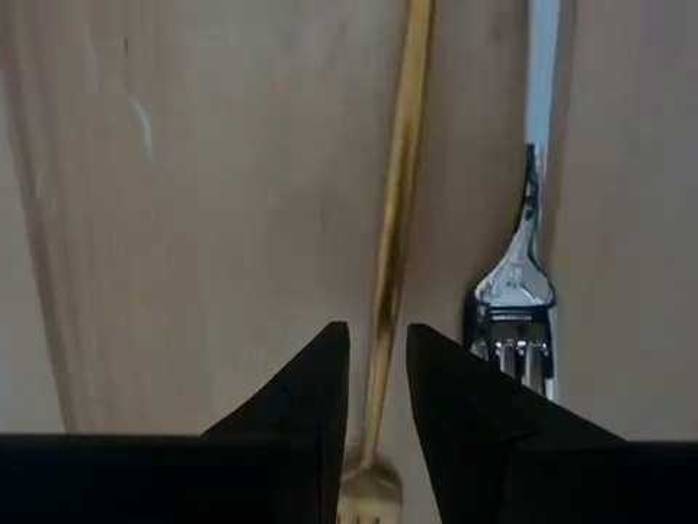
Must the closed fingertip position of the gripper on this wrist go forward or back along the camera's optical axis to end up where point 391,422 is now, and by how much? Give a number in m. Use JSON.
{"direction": "forward", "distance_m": 0.020}

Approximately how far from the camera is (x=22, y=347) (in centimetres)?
12.1

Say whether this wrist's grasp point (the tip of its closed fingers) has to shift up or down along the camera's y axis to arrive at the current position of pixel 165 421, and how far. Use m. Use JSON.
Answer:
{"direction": "down", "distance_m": 0.023}

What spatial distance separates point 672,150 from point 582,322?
0.154 ft

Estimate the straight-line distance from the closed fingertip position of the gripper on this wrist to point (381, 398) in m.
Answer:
0.024

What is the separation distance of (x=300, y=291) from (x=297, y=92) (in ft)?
0.157

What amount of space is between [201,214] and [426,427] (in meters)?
0.071

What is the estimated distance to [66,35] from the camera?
4.13 inches

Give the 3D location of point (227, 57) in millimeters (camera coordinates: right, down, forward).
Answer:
(-28, -47, 107)

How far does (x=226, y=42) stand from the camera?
0.349ft

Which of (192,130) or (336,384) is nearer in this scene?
(336,384)

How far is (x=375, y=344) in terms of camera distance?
0.123m

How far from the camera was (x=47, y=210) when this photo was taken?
0.113 m

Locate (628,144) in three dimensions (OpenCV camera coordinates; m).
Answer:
(0.067, -0.028, 0.114)

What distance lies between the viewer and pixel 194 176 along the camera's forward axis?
11.2 cm

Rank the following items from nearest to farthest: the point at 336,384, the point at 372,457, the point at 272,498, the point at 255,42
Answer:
the point at 272,498
the point at 336,384
the point at 255,42
the point at 372,457

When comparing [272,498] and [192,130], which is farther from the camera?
[192,130]

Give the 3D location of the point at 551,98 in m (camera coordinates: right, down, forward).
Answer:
(0.047, -0.038, 0.111)

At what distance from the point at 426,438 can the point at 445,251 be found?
0.048 meters

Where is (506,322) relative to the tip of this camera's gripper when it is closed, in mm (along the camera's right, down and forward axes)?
(31, -5, 9)

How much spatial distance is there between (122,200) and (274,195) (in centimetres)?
3.7

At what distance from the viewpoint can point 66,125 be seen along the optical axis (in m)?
0.109

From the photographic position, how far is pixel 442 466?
0.081 metres

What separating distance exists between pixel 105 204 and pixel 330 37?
67 millimetres

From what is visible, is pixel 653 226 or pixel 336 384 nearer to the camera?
pixel 336 384

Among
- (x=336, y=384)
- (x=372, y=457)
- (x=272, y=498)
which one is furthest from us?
(x=372, y=457)

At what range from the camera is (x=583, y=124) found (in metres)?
0.112
